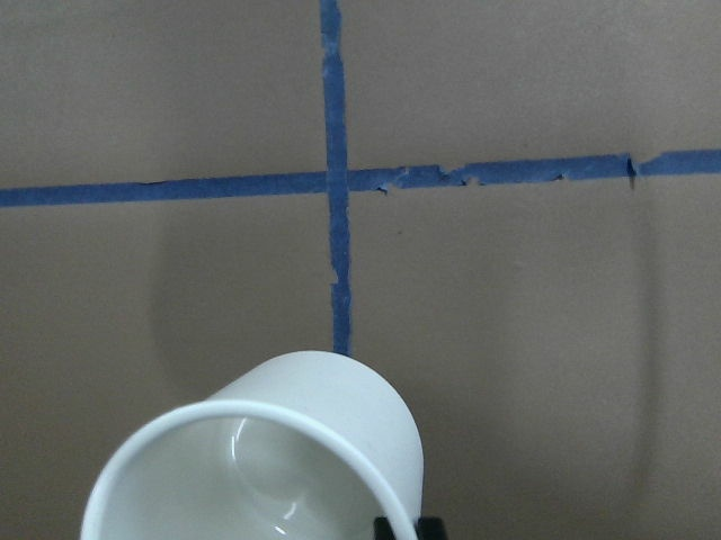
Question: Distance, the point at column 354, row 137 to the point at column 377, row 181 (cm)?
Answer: 2.3

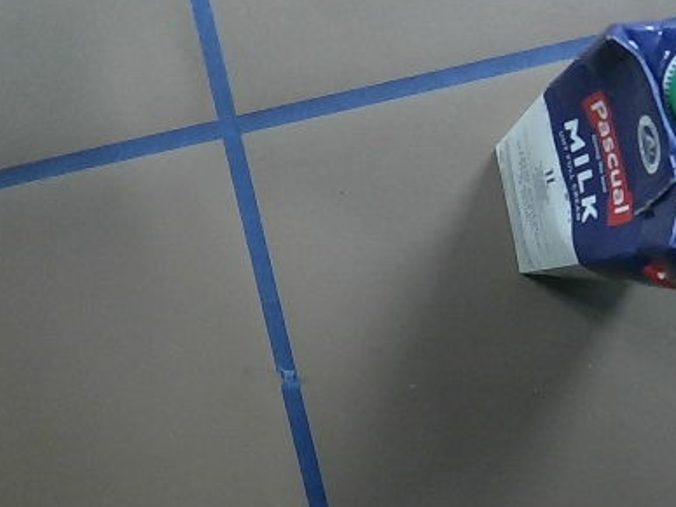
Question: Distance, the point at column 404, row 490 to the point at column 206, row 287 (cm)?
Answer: 14.7

